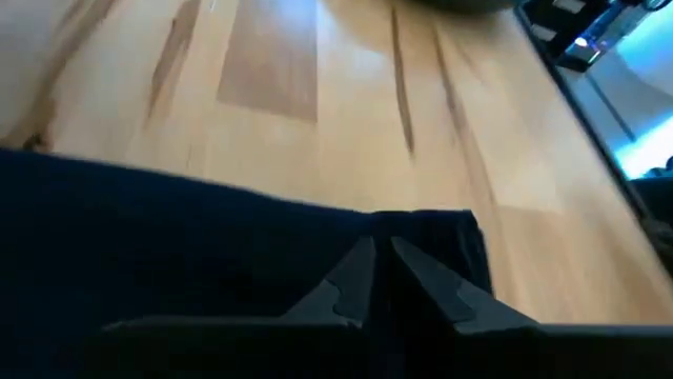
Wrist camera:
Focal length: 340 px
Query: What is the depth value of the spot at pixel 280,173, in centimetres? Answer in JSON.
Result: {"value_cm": 12.7}
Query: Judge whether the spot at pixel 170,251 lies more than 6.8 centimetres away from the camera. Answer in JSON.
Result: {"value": true}
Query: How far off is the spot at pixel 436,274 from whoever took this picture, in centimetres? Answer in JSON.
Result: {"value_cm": 7.6}
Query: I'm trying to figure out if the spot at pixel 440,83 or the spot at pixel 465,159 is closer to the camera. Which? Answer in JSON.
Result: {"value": "spot at pixel 465,159"}
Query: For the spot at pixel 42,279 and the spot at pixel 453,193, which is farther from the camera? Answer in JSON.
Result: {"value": "spot at pixel 453,193"}
